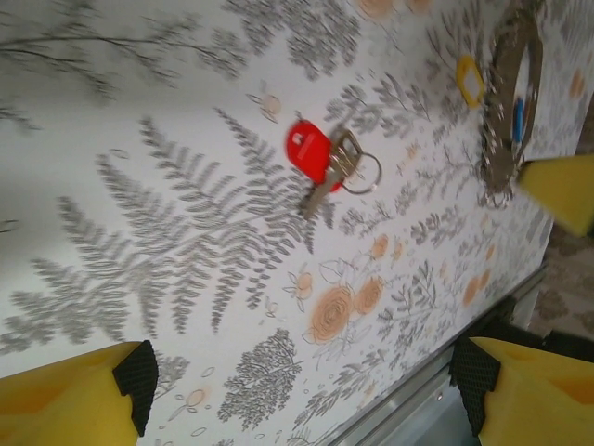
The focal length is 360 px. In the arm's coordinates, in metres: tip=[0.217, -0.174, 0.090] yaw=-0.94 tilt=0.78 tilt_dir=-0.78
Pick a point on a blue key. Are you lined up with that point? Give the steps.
Blue key: pixel (517, 120)
Spot straight below the gripper: (172, 263)
Gap right in the picture: about 0.367 m
Gap up in the picture: about 0.036 m
Picture right, in the arm's axes = (cos(yaw), sin(yaw)) = (cos(-0.94), sin(-0.94)) = (0.590, -0.808)
Picture up, in the arm's axes = (-sin(yaw), cos(yaw)) = (0.808, 0.590)
Move = gap right * picture right + gap up * picture up = 0.367 * (0.590, -0.808) + 0.036 * (0.808, 0.590) = (0.246, -0.275) m
Goal = tip + move = (0.217, -0.174) + (0.246, -0.275) = (0.463, -0.449) m
Distance to move = sqrt(0.246^2 + (-0.275)^2) = 0.369 m
Lined up (within 0.02 m)? 0.369 >= 0.02, so no
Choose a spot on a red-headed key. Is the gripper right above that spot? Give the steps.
Red-headed key: pixel (311, 151)
Spot straight below the gripper: (172, 263)
Gap right in the picture: about 0.076 m
Gap up in the picture: about 0.036 m
Picture right, in the arm's axes = (cos(yaw), sin(yaw)) = (cos(-0.94), sin(-0.94)) = (0.590, -0.808)
Picture up, in the arm's axes = (-sin(yaw), cos(yaw)) = (0.808, 0.590)
Move = gap right * picture right + gap up * picture up = 0.076 * (0.590, -0.808) + 0.036 * (0.808, 0.590) = (0.074, -0.040) m
Goal = tip + move = (0.217, -0.174) + (0.074, -0.040) = (0.291, -0.214) m
Distance to move = sqrt(0.074^2 + (-0.040)^2) = 0.084 m
Lined up (within 0.02 m)? 0.084 >= 0.02, so no
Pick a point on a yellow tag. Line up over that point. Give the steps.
Yellow tag: pixel (468, 80)
Spot straight below the gripper: (172, 263)
Gap right in the picture: about 0.246 m
Gap up in the picture: about 0.073 m
Picture right, in the arm's axes = (cos(yaw), sin(yaw)) = (cos(-0.94), sin(-0.94)) = (0.590, -0.808)
Picture up, in the arm's axes = (-sin(yaw), cos(yaw)) = (0.808, 0.590)
Move = gap right * picture right + gap up * picture up = 0.246 * (0.590, -0.808) + 0.073 * (0.808, 0.590) = (0.204, -0.156) m
Goal = tip + move = (0.217, -0.174) + (0.204, -0.156) = (0.421, -0.330) m
Distance to move = sqrt(0.204^2 + (-0.156)^2) = 0.257 m
Lined up before moving (within 0.02 m)? 0.257 >= 0.02, so no
